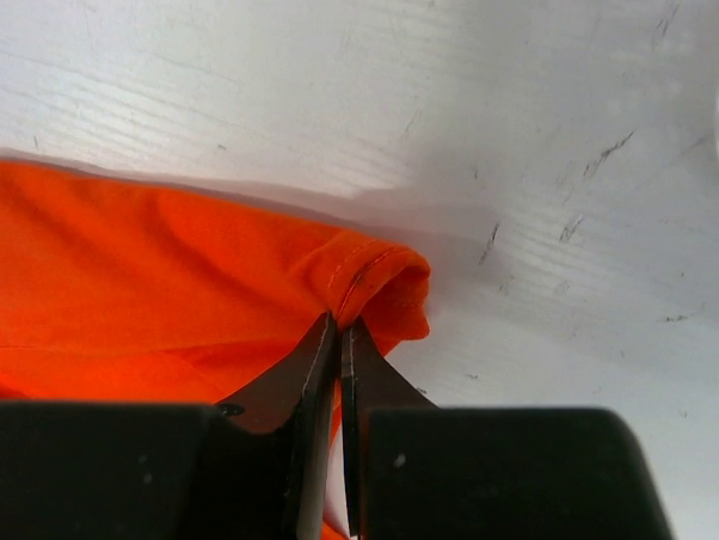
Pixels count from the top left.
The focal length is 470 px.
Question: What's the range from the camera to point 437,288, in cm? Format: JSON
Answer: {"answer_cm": 17}

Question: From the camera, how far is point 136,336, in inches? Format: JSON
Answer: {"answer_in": 7}

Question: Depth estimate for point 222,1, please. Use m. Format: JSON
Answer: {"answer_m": 0.14}

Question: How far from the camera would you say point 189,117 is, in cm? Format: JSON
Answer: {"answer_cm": 16}

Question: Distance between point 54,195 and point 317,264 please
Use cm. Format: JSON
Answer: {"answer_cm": 11}

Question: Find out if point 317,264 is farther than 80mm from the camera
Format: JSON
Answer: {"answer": true}

